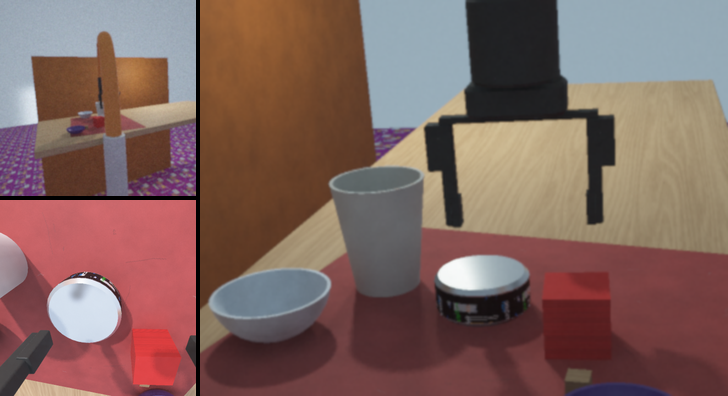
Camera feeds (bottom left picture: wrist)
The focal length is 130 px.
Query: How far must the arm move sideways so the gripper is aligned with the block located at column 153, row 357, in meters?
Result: right: 0.040 m
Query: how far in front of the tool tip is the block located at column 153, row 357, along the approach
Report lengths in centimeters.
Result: 2.6 cm
